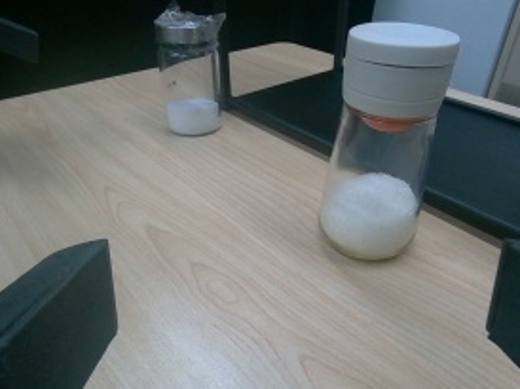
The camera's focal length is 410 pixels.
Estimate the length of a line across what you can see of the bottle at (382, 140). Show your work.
Real size: about 5.2 cm
Opposite edges: (338, 133), (428, 148)
Size in pixels = sqrt((428 - 338)^2 + (148 - 133)^2) = 91 px
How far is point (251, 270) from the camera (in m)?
0.28
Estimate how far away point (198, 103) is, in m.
0.43
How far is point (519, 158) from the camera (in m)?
0.39
